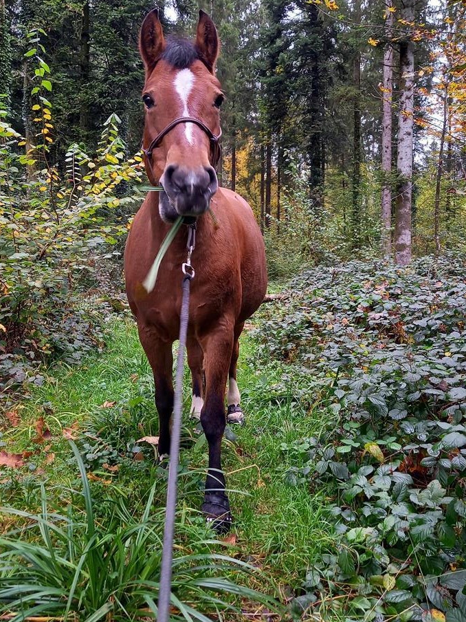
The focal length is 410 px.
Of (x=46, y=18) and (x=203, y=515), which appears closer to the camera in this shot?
(x=203, y=515)

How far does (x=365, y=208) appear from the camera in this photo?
15159 millimetres

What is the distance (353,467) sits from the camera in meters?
2.46

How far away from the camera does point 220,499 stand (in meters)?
2.33

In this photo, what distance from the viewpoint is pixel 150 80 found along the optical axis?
2157mm

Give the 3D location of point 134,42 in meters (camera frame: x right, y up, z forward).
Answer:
(-3.36, 9.16, 13.28)

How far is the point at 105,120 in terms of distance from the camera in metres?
13.2

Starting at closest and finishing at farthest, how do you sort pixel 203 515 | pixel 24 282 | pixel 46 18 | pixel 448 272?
pixel 203 515 < pixel 24 282 < pixel 448 272 < pixel 46 18

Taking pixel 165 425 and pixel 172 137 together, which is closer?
pixel 172 137

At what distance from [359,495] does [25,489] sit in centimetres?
192

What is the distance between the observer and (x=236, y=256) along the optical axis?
272cm

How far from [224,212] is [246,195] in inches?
1083

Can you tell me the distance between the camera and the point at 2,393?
12.2 feet

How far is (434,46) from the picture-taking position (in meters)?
12.8

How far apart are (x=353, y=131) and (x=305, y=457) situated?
19.4 m

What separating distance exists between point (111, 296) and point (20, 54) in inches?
429

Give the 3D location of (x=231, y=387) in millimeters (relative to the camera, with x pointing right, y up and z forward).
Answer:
(-11, -705, 3849)

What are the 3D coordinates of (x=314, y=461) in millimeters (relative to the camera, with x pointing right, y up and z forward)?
(528, -969, 2719)

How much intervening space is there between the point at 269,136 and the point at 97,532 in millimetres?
21395

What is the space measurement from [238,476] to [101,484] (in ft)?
2.88

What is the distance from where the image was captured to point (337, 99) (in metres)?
14.2

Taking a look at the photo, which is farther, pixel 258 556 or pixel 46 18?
pixel 46 18

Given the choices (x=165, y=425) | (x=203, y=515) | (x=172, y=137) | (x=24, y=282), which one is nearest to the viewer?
(x=172, y=137)
